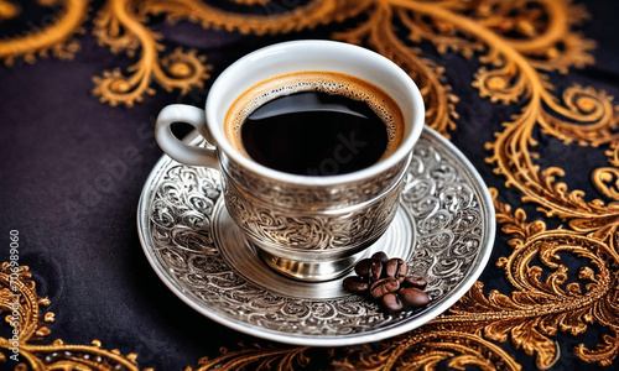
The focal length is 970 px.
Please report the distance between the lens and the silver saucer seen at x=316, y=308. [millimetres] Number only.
328

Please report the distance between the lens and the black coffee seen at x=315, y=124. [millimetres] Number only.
349

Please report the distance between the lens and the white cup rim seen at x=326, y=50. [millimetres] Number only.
349

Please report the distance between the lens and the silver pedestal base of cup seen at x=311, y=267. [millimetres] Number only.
343

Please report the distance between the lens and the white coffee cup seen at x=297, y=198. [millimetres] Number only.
311

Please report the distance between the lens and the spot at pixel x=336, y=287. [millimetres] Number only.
341

